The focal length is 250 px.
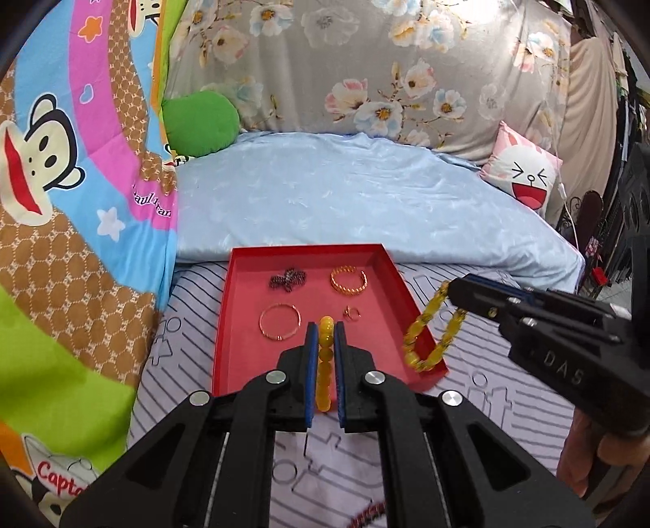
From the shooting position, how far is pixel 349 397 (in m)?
0.07

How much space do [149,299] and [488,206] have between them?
918mm

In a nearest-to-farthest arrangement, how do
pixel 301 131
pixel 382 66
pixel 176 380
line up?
1. pixel 176 380
2. pixel 382 66
3. pixel 301 131

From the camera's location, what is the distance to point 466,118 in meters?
0.90

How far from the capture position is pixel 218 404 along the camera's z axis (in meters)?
0.06

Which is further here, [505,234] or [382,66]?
[382,66]

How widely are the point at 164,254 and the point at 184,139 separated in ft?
1.89

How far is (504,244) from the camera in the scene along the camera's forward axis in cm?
48.8

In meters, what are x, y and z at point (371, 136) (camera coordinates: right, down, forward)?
(0.214, -0.586, 1.034)

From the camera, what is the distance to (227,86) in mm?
790

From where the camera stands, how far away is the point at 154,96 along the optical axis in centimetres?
49.3

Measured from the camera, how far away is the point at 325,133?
101.3cm

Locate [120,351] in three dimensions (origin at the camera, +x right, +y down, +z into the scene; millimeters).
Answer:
(-271, 117, 233)

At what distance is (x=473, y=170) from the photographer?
98.5 centimetres

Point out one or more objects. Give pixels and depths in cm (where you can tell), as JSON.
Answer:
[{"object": "yellow bead bracelet", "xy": [325, 362]}, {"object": "small ring", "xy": [352, 313]}, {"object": "thin gold bangle", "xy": [280, 322]}, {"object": "gold chain bracelet", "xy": [348, 280]}, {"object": "pale blue quilt", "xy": [345, 203], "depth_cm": 53.4}, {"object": "red tray", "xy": [224, 325], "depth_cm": 27.8}]

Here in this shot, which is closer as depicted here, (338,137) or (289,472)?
(289,472)

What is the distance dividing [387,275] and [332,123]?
0.88m

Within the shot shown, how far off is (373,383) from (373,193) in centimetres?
57.7
